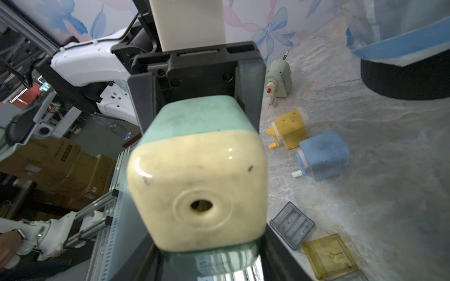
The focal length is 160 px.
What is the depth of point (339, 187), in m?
0.300
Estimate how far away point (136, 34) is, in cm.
21.0
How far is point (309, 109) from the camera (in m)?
0.416
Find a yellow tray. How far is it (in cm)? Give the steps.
Pixel: (328, 255)
Edges: (311, 265), (347, 248)
Apparent size = sqrt((347 - 311)^2 + (265 - 248)^2) = 40 px
Real size ≈ 6.3 cm
Depth = focal length * real size / apparent size = 160 * 6.3 / 40 = 25.2 cm
